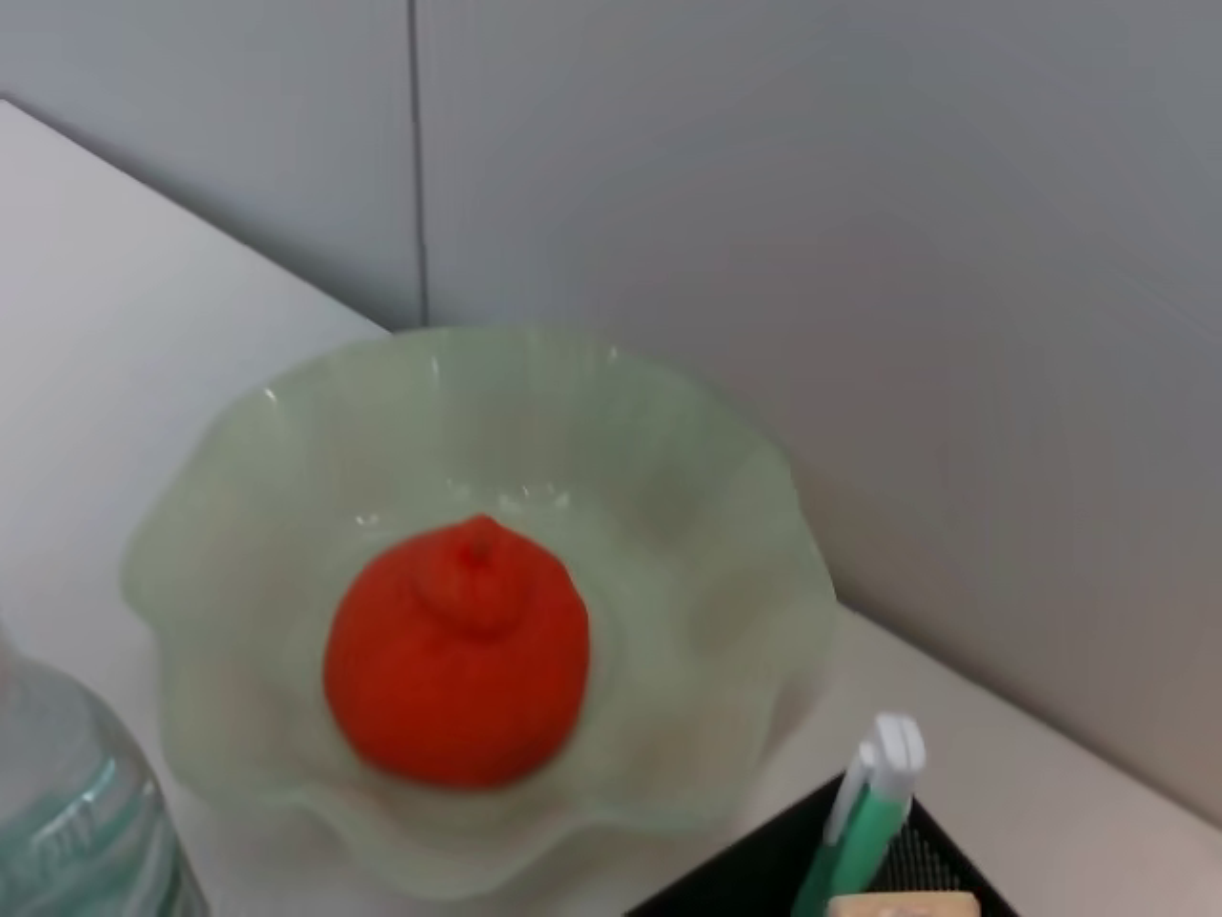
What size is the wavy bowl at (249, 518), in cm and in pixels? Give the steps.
True span ≈ 20.5 cm
Edge pixels: (161, 690), (801, 513)
Span in pixels = √((801 − 161)² + (690 − 513)²) = 664 px
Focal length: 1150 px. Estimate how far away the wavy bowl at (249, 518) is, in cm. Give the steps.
Depth = focal length × true span ÷ span in pixels = 1150 × 20.5 ÷ 664 = 35.5 cm
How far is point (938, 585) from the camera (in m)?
0.41
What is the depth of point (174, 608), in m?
0.35
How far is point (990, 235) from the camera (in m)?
0.33
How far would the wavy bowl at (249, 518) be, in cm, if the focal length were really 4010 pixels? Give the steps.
Depth = focal length × true span ÷ span in pixels = 4010 × 20.5 ÷ 664 = 123.8 cm
